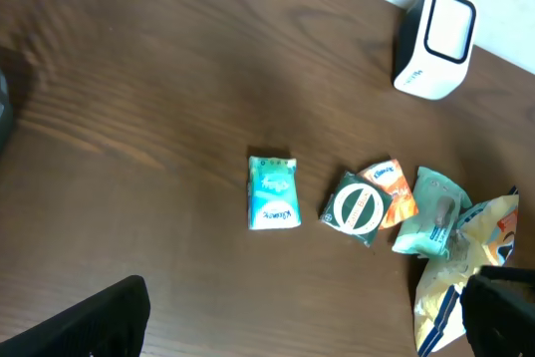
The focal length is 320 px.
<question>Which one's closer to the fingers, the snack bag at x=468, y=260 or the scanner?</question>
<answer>The snack bag.</answer>
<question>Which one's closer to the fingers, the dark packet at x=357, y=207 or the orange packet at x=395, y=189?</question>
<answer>The dark packet.</answer>
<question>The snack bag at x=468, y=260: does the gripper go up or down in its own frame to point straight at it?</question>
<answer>Down.</answer>
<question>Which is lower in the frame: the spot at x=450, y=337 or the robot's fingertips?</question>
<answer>The spot at x=450, y=337.</answer>
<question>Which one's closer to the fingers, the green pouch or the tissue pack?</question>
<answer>The tissue pack.</answer>
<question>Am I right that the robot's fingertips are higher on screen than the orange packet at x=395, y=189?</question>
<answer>No.</answer>
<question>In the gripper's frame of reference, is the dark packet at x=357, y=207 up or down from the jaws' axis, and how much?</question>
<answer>11.3 cm down.</answer>
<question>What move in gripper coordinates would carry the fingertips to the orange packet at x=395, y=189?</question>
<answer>11.1 cm right, 10.9 cm down, 27.3 cm forward.</answer>
